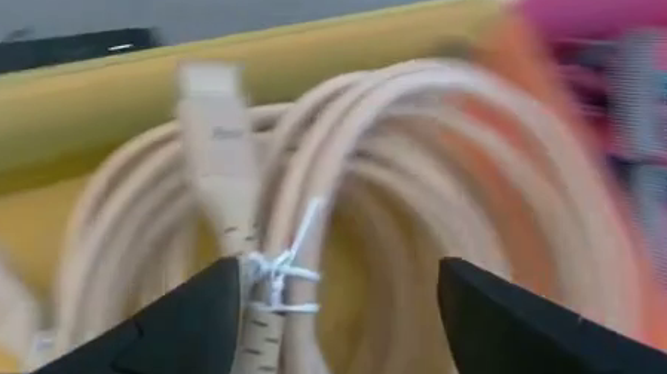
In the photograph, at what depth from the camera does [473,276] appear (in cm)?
9.5

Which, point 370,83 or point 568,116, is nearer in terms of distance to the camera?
point 370,83

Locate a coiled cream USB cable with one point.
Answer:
(416, 224)

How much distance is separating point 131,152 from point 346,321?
3.93 inches

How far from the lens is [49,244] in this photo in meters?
0.170

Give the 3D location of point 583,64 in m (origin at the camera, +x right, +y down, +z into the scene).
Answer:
(0.137, -0.067, 0.275)

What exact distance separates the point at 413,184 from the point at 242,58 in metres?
0.071

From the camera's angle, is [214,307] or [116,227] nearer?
[214,307]

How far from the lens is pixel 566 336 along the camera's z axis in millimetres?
70

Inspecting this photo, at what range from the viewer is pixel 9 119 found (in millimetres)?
151

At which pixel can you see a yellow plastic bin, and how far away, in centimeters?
(12,120), 15.3 centimeters

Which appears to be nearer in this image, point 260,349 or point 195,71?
point 260,349

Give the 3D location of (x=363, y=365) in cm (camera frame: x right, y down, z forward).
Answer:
(1.0, 6.4, 17.2)

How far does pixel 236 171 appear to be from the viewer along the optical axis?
4.84 inches

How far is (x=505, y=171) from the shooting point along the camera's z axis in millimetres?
168

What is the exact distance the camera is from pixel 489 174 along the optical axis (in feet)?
0.564

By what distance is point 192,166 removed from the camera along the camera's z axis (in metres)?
0.122

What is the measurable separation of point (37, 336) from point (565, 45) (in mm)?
278
